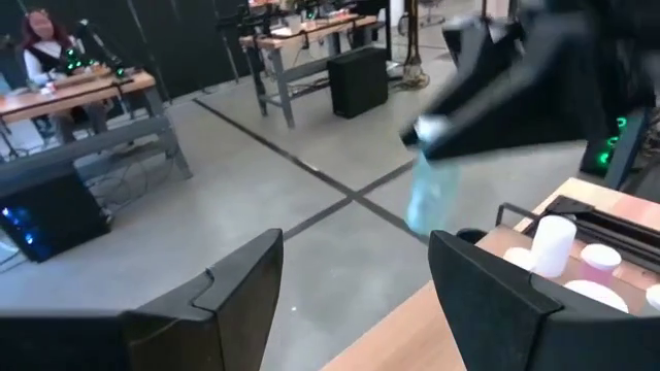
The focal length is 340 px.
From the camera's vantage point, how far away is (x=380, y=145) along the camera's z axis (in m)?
2.783

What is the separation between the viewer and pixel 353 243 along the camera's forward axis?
184.5 centimetres

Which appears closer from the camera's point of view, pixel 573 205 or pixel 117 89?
pixel 573 205

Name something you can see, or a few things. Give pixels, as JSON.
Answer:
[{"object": "pale clear vial", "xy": [430, 191]}]

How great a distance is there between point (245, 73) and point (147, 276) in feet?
12.429

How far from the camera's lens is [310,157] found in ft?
9.076

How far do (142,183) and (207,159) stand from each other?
56.7cm

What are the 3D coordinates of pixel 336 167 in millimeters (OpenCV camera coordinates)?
(35, -160, 2580)

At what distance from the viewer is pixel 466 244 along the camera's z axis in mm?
92

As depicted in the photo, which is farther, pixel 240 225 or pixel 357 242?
pixel 240 225

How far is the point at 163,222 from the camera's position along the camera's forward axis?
2276 millimetres

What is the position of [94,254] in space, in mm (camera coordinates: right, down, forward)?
(-1503, 416, 2088)

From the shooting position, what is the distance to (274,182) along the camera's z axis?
2.507m

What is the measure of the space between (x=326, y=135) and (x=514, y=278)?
10.011 ft

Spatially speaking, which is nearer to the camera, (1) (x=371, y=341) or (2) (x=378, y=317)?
(1) (x=371, y=341)

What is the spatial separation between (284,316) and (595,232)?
1267 millimetres

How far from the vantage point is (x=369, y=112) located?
3.397 metres

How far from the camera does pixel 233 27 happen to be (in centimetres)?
333.0
